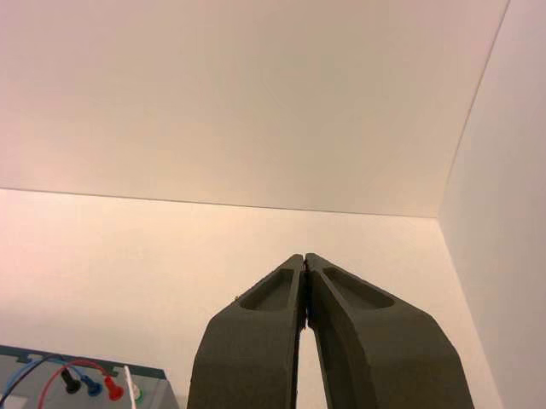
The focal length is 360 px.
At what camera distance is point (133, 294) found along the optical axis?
56.1 cm

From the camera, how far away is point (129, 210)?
2.341 ft

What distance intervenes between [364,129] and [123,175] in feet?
1.536

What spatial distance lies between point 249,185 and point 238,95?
0.174 metres

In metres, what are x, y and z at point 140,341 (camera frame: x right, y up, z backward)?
(-0.182, -0.189, -0.501)

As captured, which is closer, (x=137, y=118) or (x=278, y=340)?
(x=278, y=340)

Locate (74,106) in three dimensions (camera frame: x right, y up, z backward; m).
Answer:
(-0.350, 0.175, -0.647)

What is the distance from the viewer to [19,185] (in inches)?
30.14

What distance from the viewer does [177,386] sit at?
0.454 metres

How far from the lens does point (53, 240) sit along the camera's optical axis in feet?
2.133

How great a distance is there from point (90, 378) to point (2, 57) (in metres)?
0.554

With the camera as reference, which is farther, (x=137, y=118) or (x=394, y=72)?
(x=137, y=118)

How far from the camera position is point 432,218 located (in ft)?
2.270

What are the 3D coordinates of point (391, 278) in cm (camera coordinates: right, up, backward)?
(19.2, -12.0, -58.2)

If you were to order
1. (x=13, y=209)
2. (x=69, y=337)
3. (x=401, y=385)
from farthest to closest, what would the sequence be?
(x=13, y=209)
(x=69, y=337)
(x=401, y=385)

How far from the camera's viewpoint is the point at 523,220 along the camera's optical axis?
42.4 centimetres

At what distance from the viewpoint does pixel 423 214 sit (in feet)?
2.256

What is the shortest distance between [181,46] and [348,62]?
0.260 meters

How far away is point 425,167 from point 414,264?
17.3 centimetres

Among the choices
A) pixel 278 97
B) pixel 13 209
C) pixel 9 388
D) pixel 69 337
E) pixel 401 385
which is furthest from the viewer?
pixel 13 209

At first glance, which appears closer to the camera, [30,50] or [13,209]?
[30,50]

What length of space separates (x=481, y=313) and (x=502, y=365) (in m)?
0.074

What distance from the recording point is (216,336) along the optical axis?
0.076m
